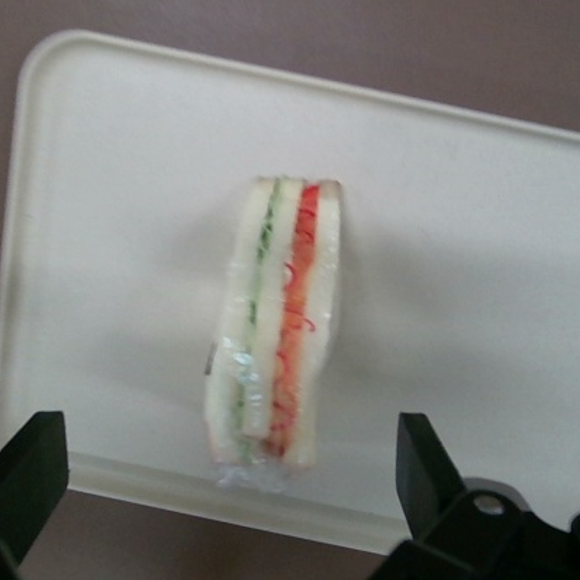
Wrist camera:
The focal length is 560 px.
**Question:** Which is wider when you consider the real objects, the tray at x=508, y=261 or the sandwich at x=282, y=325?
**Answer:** The tray.

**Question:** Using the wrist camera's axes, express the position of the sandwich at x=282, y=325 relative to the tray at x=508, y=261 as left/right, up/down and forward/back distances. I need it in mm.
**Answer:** 126 mm to the left, 26 mm down, 57 mm back.

